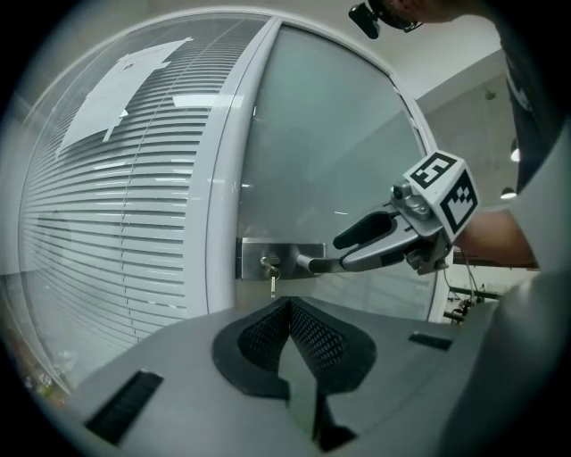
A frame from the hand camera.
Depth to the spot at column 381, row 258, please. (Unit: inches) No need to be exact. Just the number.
6
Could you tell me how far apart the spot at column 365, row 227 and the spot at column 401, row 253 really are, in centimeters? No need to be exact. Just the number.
7
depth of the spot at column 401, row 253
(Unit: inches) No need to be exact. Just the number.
5
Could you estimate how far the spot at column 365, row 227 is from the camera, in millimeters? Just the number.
204
